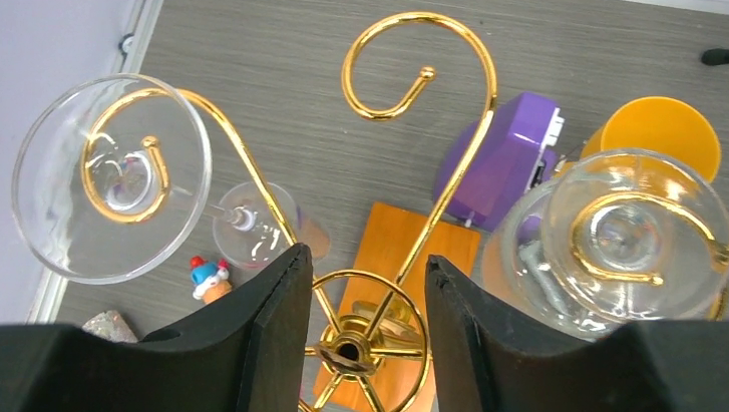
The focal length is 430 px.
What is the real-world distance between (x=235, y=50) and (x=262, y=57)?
37mm

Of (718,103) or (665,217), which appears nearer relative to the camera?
(665,217)

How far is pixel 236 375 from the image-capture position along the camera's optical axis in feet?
0.22

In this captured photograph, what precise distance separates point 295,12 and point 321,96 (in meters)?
0.12

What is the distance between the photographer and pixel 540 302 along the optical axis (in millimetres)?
166

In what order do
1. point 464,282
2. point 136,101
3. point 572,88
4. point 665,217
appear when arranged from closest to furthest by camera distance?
point 464,282
point 665,217
point 136,101
point 572,88

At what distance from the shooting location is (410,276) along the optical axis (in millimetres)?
455

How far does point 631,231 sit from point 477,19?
0.46 m

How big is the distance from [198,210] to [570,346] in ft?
0.40

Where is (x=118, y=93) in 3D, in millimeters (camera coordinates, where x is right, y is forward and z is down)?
(-91, 162, -41)

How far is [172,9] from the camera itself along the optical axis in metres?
0.58

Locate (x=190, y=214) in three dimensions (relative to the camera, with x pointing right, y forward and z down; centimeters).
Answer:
(-5.9, 14.8, 0.3)

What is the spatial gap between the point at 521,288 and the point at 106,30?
651mm

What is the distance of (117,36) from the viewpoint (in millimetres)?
619

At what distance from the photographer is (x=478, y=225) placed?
1.532 feet

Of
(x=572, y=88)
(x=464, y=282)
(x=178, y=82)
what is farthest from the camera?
(x=178, y=82)

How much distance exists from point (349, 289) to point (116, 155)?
32.5 centimetres

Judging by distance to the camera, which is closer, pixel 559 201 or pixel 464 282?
pixel 464 282

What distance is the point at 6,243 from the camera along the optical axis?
0.52m

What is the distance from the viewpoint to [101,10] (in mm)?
582

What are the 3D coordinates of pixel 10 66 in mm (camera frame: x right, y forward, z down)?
(-385, 480, -152)

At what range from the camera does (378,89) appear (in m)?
0.52

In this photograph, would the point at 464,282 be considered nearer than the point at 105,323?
Yes
